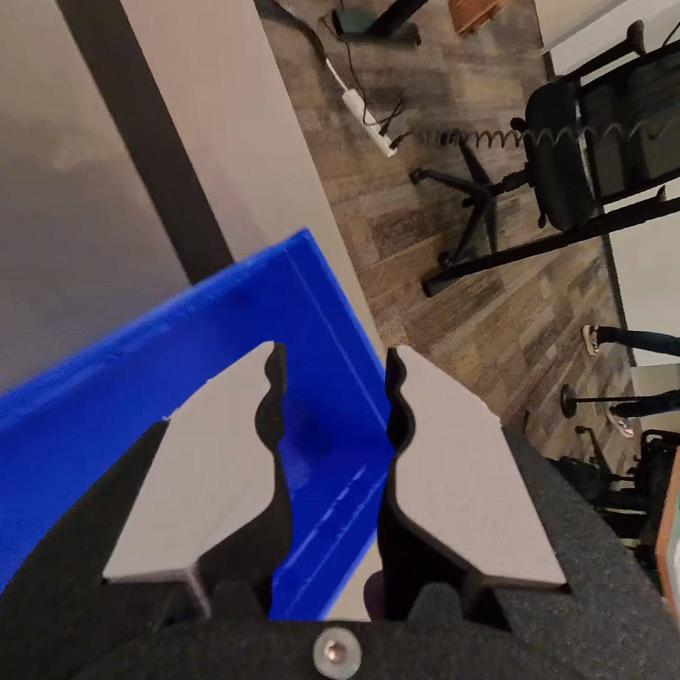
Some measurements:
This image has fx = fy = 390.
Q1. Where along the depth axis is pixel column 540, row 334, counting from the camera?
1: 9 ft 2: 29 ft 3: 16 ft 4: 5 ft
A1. 1

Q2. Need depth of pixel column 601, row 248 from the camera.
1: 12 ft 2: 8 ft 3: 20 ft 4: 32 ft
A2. 1

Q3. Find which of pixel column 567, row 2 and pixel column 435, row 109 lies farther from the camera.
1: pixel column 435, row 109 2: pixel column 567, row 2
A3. 2

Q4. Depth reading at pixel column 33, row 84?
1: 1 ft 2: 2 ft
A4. 1

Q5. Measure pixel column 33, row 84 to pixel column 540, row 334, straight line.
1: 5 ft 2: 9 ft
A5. 2

